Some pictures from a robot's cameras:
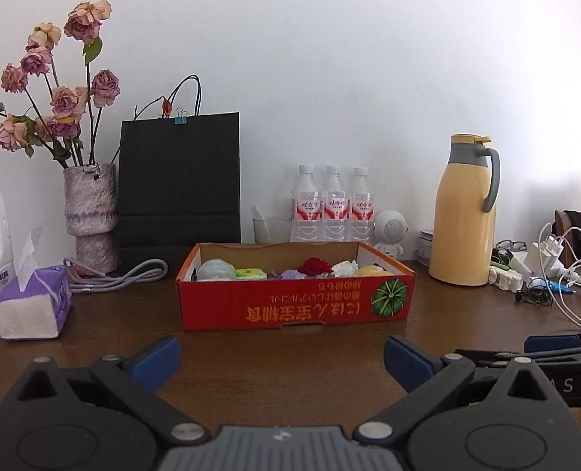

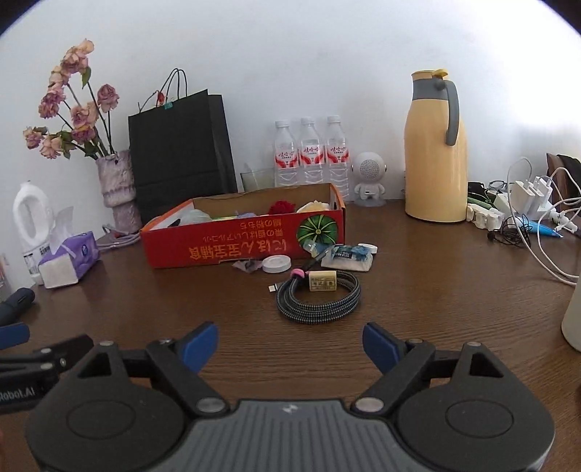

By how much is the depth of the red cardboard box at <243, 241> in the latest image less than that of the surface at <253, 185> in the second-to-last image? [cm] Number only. 33.5
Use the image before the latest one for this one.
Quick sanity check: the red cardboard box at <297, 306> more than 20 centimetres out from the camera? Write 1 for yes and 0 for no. 1
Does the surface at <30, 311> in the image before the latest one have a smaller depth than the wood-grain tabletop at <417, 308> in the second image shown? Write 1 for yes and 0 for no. 0
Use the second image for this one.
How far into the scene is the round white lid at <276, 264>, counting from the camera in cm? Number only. 36.8
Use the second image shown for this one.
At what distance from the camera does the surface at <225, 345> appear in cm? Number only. 24.3
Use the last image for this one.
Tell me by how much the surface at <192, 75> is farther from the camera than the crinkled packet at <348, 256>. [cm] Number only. 22.4
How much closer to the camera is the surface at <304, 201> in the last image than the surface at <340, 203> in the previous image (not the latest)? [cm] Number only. 12.1
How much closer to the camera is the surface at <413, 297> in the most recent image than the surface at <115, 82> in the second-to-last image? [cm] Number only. 21.3
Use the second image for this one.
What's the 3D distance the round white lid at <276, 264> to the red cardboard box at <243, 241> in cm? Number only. 6.3
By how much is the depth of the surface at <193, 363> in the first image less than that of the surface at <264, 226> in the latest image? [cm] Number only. 5.5
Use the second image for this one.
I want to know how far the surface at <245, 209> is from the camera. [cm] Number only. 59.5
